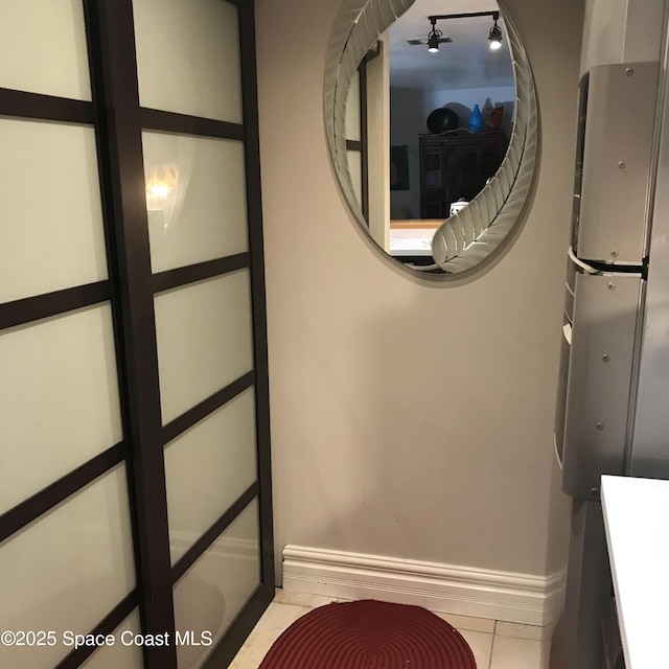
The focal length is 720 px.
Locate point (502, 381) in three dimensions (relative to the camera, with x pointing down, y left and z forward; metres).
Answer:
(0.14, -0.49, 2.10)

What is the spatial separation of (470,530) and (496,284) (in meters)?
0.77

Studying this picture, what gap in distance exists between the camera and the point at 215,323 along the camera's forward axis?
1.93 m

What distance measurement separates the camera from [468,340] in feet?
6.88

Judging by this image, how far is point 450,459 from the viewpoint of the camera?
2201 mm

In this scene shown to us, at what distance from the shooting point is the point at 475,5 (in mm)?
1882

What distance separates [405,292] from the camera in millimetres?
2115

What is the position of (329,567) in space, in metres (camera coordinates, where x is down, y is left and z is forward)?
(0.76, 0.02, 2.37)

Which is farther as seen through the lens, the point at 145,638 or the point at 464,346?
the point at 464,346

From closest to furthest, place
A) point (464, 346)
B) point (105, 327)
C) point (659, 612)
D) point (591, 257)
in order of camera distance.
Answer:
point (659, 612) < point (591, 257) < point (105, 327) < point (464, 346)

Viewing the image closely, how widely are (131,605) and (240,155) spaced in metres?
1.21

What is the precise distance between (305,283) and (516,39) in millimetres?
890

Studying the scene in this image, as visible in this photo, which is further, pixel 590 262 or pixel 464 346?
pixel 464 346

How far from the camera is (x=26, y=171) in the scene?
125 cm

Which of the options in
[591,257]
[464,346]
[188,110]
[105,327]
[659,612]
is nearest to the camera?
[659,612]

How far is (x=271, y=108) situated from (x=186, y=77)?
0.41 meters

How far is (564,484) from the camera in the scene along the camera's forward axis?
1.33m

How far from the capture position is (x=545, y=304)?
202 centimetres

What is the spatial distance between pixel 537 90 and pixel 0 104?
1.32 meters

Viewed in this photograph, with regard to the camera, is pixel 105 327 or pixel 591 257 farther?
pixel 105 327

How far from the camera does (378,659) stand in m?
2.04

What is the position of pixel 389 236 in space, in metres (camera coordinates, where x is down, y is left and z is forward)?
(-0.28, -0.16, 2.09)

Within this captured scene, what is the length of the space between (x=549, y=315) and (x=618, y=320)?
2.62 feet
